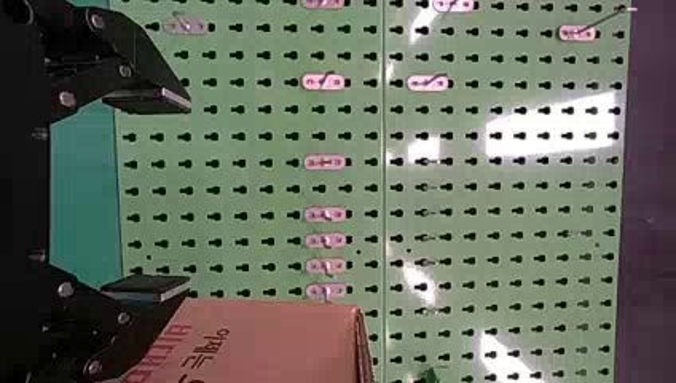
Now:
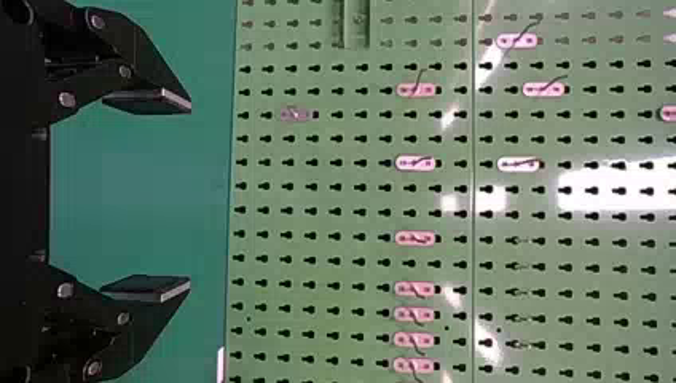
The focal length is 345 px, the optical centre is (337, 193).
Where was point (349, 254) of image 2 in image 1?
[257, 182]
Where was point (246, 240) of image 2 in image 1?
[139, 171]
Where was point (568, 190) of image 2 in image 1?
[475, 111]
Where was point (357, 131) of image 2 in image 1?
[260, 47]
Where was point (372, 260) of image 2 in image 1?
[281, 188]
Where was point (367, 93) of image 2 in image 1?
[269, 2]
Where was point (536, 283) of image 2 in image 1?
[444, 202]
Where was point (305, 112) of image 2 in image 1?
[198, 24]
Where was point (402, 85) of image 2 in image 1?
out of view
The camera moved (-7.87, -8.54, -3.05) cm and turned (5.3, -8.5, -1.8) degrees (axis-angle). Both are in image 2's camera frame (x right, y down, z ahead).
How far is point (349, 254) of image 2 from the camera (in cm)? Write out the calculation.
Match in image 1: (257, 182)
Lens distortion: small
With the camera's turn undone = (257, 182) rotated by (-5.3, 8.5, 1.8) degrees = (309, 212)
Shift in y = 212 − 254 = -42 px
Pixels from centre = 212 − 193 = 19 px
Depth = (focal length × move down − pixels from centre × move ahead) ÷ shift = (345 × (-8.54) − 19 × (-3.05)) ÷ (-42) = (-2946.3 − (-57.95)) ÷ (-42) = -2888.35 ÷ (-42) = 68.8 cm
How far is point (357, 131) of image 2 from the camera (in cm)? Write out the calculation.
Match in image 1: (260, 47)
Lens distortion: small
With the camera's turn undone = (260, 47) rotated by (-5.3, 8.5, 1.8) degrees = (318, 84)
Shift in y = 84 − 131 = -47 px
Pixels from centre = 84 − 193 = -109 px
Depth = (focal length × move down − pixels from centre × move ahead) ÷ shift = (345 × (-8.54) − (-109) × (-3.05)) ÷ (-47) = (-2946.3 − 332.45) ÷ (-47) = -3278.75 ÷ (-47) = 69.8 cm
